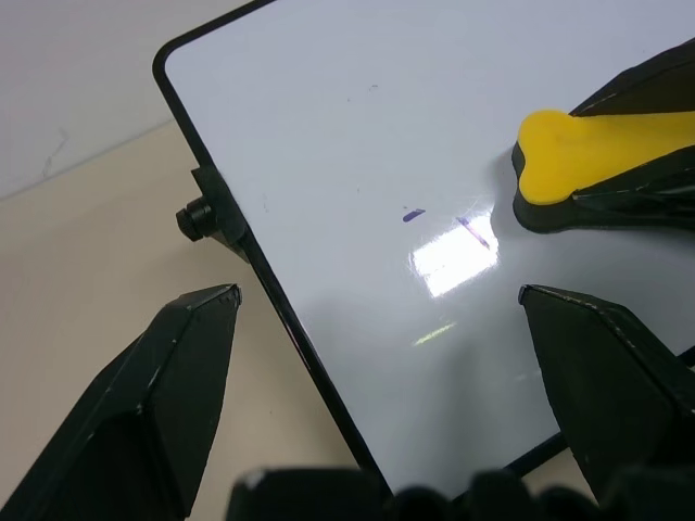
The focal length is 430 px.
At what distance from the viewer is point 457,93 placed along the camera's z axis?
0.158 meters

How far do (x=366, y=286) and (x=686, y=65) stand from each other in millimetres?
109

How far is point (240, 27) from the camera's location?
17.2cm

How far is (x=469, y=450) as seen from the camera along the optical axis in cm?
12.3

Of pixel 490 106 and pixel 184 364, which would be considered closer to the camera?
pixel 184 364

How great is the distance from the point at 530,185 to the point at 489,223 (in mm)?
18

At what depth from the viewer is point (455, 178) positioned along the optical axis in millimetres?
147

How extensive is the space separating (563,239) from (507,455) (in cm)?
7.0

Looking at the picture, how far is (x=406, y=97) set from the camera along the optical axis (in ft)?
0.518

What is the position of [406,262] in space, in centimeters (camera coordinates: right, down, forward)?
(2.0, -0.1, 14.0)

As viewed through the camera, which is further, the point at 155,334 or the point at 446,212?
the point at 446,212

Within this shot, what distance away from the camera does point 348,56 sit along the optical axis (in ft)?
0.540

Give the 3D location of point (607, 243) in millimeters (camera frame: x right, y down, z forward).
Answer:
(86, -7, 139)

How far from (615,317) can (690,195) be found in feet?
0.200

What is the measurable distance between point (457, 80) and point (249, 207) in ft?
0.297

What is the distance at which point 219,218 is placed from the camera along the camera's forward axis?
0.474ft

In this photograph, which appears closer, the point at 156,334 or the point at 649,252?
the point at 156,334

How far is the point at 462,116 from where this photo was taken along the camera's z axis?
154 millimetres

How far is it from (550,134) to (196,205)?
0.118 m

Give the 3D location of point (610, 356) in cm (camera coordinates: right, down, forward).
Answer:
(4.5, 1.6, 7.2)

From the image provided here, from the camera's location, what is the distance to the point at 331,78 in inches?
6.37
